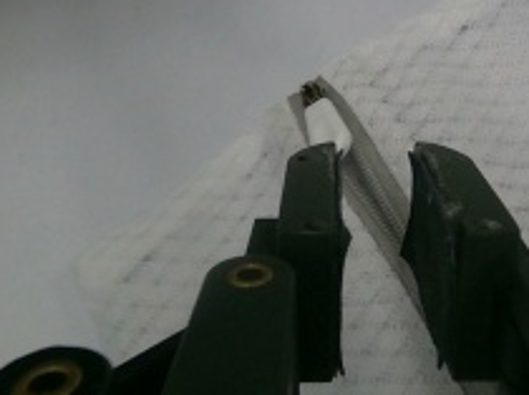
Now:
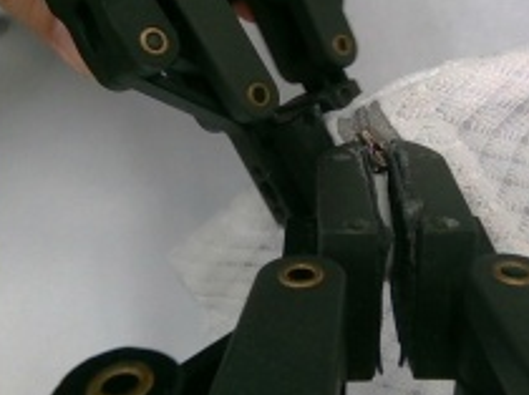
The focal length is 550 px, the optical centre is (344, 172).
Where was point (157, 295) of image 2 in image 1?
[77, 230]
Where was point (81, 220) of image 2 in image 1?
out of view
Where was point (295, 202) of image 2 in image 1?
moved
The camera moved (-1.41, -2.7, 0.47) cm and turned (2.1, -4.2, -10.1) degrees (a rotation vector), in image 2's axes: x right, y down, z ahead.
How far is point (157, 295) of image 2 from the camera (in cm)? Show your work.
Match in image 1: (77, 230)
Lens distortion: small
Without the rotation = (77, 230) rotated by (-2.1, 4.2, 10.1) degrees = (117, 205)
Parallax in y = 205 - 295 = -90 px
Pixels from centre = 205 - 172 = 33 px
Depth = (focal length * move down - pixels from centre * move ahead) / parallax = (550 * (-2.7) - 33 * 0.47) / (-90) = (-1485 - 15.51) / (-90) = -1500.51 / (-90) = 16.7 cm
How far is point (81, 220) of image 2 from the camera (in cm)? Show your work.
Match in image 1: out of view, so can't triangulate
Depth by eye: about 18.7 cm
